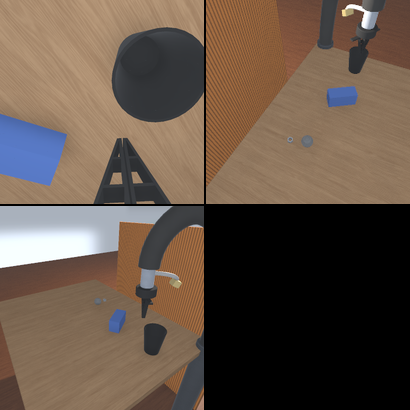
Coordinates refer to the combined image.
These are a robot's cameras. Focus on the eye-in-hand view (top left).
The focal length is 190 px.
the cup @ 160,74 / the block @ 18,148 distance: 20.5 centimetres
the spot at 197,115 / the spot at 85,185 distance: 23.6 centimetres
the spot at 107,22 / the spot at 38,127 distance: 18.6 centimetres
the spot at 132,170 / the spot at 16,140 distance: 18.6 centimetres
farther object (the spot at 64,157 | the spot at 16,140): The spot at 64,157
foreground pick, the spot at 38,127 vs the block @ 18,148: The block @ 18,148
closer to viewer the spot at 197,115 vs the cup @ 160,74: The cup @ 160,74
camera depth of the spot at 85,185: 36.1 centimetres
